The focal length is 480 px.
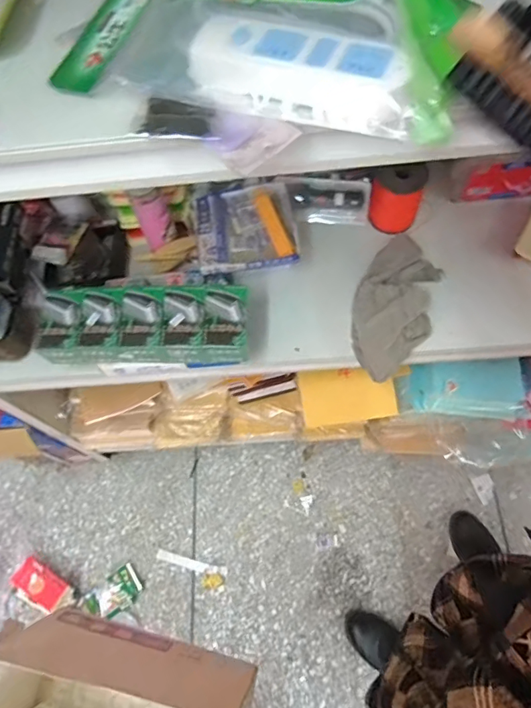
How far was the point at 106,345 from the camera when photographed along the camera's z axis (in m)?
0.720

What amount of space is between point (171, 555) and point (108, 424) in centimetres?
41.4

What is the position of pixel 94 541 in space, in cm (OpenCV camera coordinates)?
(-46.2, 50.6, 130.8)

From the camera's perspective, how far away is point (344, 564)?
121.0 centimetres

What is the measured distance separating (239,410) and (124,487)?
521 mm

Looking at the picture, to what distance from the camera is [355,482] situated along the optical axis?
1.300 metres

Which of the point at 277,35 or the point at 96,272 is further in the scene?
the point at 96,272

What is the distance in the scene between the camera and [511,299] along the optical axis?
2.704ft

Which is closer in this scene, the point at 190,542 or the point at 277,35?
the point at 277,35

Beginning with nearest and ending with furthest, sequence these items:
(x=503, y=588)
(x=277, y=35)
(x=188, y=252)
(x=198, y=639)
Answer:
(x=277, y=35) → (x=503, y=588) → (x=188, y=252) → (x=198, y=639)

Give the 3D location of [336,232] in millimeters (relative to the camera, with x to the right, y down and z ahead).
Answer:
(154, -261, 1046)

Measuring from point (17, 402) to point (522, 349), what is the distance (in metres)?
0.947

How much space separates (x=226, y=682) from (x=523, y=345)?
28.10 inches

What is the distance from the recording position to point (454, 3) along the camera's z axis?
365 mm

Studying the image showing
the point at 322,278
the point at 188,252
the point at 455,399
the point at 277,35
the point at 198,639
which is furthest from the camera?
the point at 198,639

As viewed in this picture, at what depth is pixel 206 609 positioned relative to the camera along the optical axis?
119.7 centimetres

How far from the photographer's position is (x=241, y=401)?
102.5cm

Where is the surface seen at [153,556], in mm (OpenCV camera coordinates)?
(-290, 526, 1261)

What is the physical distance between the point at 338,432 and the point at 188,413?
14.09 inches

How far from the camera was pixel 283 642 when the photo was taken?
1.159 meters

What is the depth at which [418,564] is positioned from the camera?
1.190m

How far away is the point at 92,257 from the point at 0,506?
899 mm

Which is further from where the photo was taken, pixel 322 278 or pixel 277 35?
pixel 322 278
